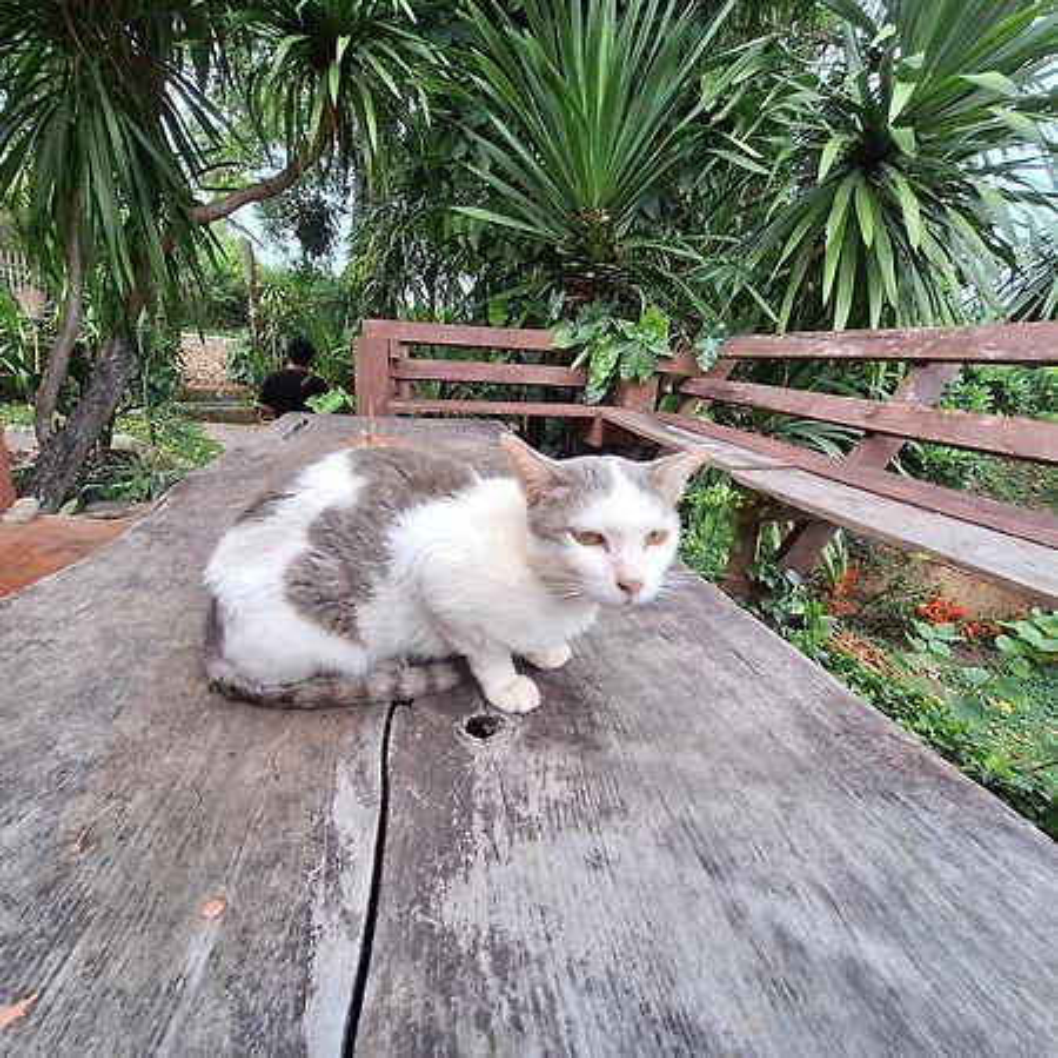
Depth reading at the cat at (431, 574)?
Somewhere near 53.6 cm.
